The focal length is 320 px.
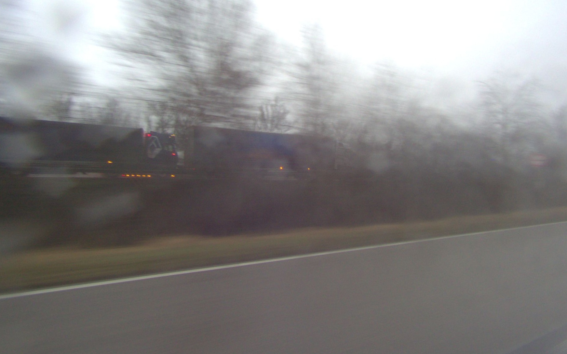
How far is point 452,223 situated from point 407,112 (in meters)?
6.75

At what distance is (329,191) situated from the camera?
12251 millimetres

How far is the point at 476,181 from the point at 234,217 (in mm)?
14111

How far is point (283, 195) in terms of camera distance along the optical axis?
11.8 meters

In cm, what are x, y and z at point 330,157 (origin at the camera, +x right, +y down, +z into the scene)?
(192, -76, 1299)

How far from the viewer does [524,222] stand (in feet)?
35.9

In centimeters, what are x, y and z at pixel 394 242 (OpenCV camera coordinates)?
(256, 146, 744)

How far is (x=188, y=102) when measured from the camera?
1051 cm

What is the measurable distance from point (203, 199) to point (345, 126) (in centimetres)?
650

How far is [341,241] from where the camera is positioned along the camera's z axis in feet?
24.6

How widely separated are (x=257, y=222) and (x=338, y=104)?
550 centimetres

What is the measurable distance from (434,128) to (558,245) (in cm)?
896

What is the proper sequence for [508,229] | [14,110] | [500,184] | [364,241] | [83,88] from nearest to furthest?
[364,241], [14,110], [508,229], [83,88], [500,184]

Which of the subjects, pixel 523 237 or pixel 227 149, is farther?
pixel 227 149

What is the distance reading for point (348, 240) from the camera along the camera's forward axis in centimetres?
761

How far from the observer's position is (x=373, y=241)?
288 inches

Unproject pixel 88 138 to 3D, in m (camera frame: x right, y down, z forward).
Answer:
(-6.00, -1.15, 9.81)

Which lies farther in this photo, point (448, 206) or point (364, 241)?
point (448, 206)

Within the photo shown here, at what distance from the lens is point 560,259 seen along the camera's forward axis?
240 inches

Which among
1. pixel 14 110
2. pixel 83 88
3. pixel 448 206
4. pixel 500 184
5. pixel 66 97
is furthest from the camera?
pixel 500 184

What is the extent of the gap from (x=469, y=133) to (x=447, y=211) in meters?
4.67

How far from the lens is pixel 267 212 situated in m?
12.9
